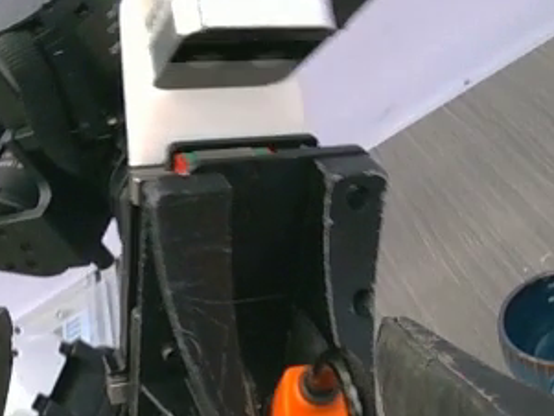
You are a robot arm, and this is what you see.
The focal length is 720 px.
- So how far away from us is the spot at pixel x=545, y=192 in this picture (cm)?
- 62.8 cm
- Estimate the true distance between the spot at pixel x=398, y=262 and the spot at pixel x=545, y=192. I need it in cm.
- 13.4 cm
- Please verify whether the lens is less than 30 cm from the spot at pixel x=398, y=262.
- no
